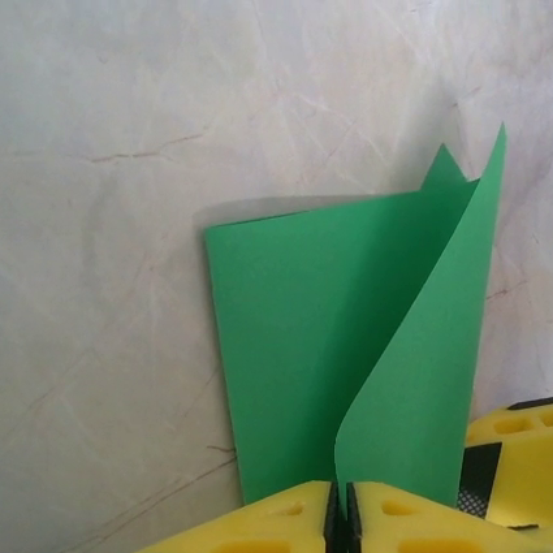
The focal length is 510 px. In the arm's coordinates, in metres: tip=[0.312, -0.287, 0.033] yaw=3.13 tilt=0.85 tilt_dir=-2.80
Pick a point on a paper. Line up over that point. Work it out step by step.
Paper: pixel (350, 305)
Where the gripper would land: (303, 486)
Error right in the image ≈ 0.014 m
Error up in the image ≈ 0.034 m
Image right, in the arm's axes = (cos(yaw), sin(yaw)) = (cos(3.13), sin(3.13)) = (-1.000, 0.012)
Image up, in the arm's axes = (-sin(yaw), cos(yaw)) = (-0.012, -1.000)
Move = error right × image right + error up × image up = 0.014 × (-1.000, 0.012) + 0.034 × (-0.012, -1.000) = (-0.014, -0.034) m
New position = tip + move = (0.312, -0.287) + (-0.014, -0.034) = (0.298, -0.321) m
Distance to move = √((-0.014)² + (-0.034)²) = 0.037 m
Lined up before the move (within 0.02 m)? 0.037 ≥ 0.02, so no
